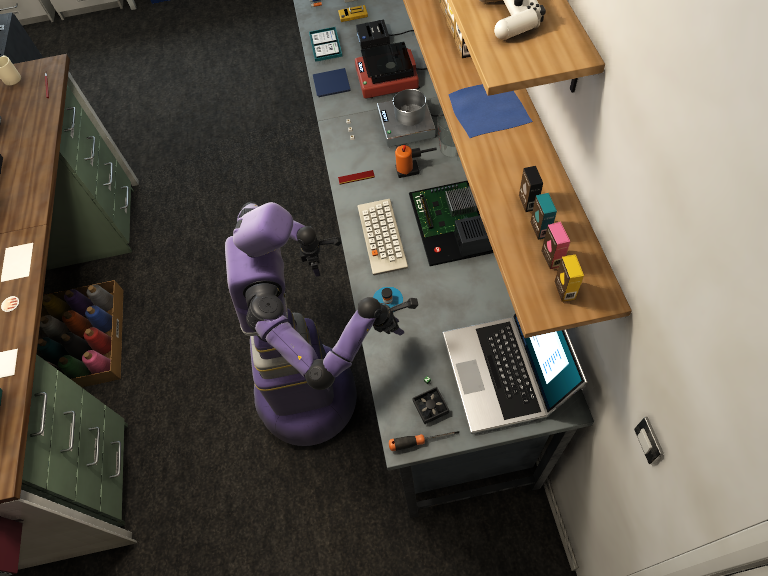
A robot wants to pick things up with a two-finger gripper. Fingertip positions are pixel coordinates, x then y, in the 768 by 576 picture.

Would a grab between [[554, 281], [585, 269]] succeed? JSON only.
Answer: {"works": true}

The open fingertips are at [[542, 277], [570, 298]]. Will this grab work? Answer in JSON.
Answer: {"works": false, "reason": "misses"}

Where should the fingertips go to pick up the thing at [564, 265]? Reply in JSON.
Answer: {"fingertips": [[557, 263], [585, 283]]}

